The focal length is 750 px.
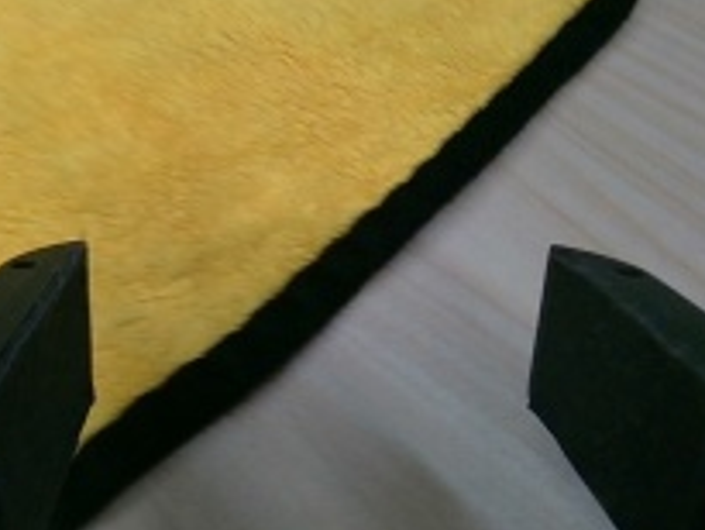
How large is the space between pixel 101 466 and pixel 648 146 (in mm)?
132

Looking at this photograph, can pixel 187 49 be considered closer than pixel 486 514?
No

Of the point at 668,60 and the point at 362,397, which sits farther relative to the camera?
the point at 668,60

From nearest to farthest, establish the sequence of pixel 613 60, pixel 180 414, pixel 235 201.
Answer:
pixel 180 414
pixel 235 201
pixel 613 60

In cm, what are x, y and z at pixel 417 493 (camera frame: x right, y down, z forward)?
(1.0, 3.7, 12.7)

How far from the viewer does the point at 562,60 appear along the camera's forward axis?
0.179 metres

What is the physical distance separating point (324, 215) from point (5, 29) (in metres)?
0.084

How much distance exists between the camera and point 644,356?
0.082m

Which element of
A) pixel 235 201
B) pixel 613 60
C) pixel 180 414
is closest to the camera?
pixel 180 414

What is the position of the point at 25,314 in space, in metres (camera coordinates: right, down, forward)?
(-0.034, 0.005, 0.073)

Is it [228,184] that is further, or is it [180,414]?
[228,184]

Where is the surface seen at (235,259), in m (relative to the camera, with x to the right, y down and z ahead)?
(-0.022, -0.001, 0.138)

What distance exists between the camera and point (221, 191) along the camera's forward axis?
145mm

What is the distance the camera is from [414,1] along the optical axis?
180mm

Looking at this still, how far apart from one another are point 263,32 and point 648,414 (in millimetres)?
120

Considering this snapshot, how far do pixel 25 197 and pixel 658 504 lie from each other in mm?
114

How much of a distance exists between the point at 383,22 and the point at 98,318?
3.79 inches

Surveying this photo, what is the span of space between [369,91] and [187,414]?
0.267ft

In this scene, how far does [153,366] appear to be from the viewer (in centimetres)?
12.5

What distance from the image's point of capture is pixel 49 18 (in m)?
0.159

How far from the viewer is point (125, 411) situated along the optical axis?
0.394 ft

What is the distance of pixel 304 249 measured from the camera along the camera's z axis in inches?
5.60

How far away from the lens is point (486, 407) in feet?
0.451
